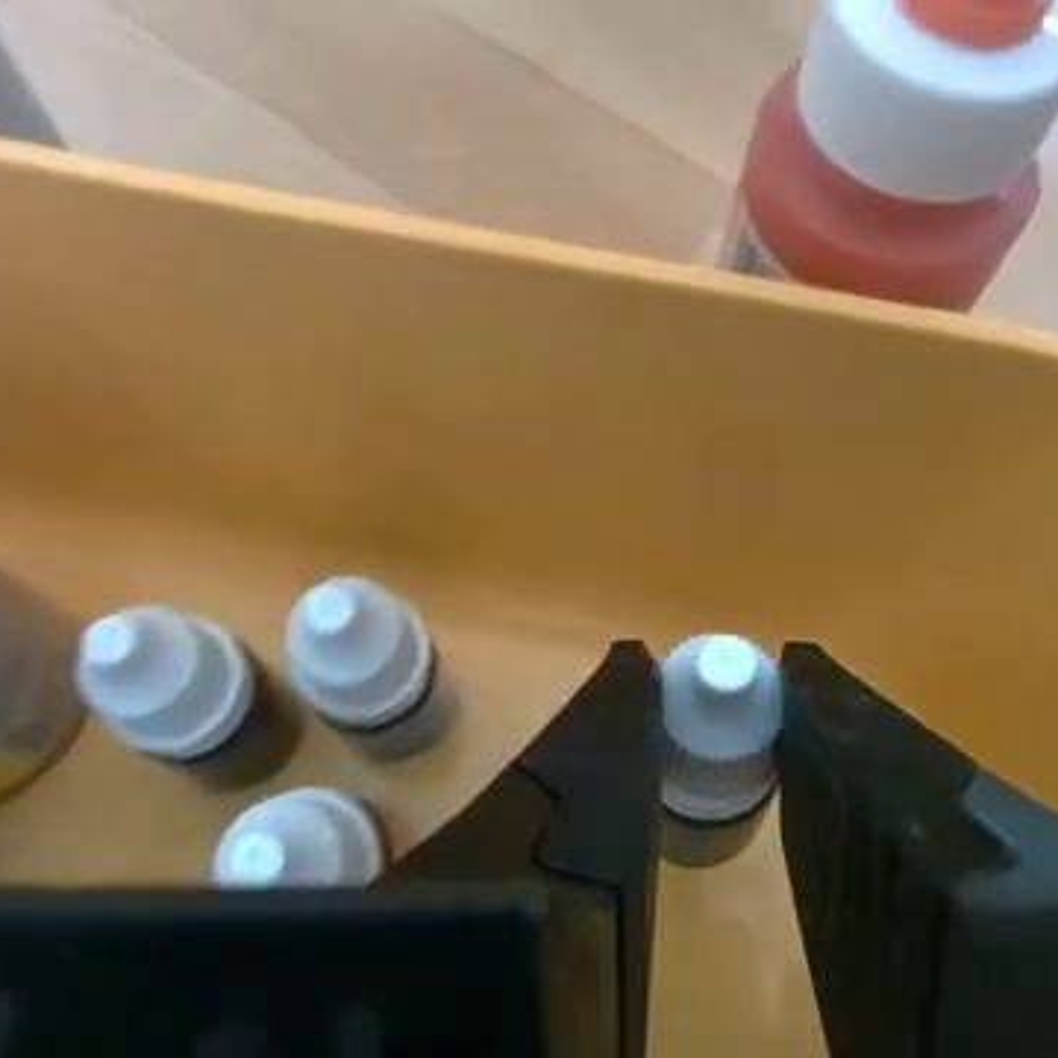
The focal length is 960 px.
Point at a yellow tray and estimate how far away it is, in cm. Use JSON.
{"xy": [216, 392], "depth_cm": 12.6}
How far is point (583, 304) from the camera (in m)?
0.102
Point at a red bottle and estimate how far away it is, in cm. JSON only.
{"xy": [909, 116], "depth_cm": 9.4}
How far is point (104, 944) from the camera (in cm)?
3.5
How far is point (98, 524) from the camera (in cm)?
16.1
